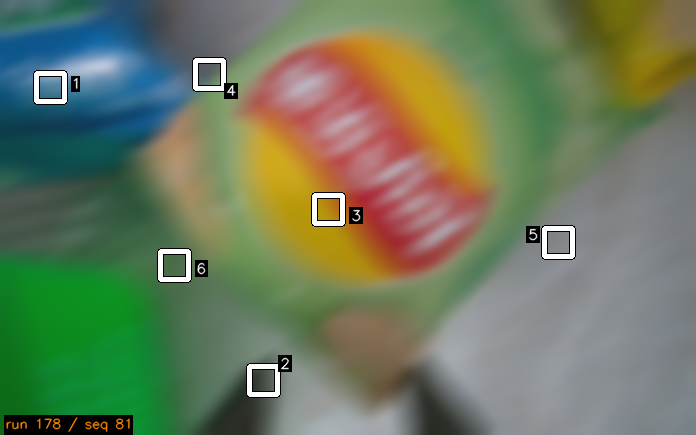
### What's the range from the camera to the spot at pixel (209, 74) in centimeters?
15.8 centimetres

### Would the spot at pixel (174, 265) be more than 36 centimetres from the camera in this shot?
nope

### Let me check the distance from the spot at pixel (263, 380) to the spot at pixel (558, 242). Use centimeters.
17.6 centimetres

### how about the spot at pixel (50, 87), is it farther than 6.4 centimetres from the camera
yep

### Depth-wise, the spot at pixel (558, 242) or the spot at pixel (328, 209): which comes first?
the spot at pixel (328, 209)

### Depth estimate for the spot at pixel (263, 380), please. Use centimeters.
7.4 centimetres

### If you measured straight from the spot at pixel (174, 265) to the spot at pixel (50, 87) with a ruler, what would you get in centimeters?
9.4 centimetres

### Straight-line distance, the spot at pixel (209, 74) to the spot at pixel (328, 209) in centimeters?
14.2 centimetres

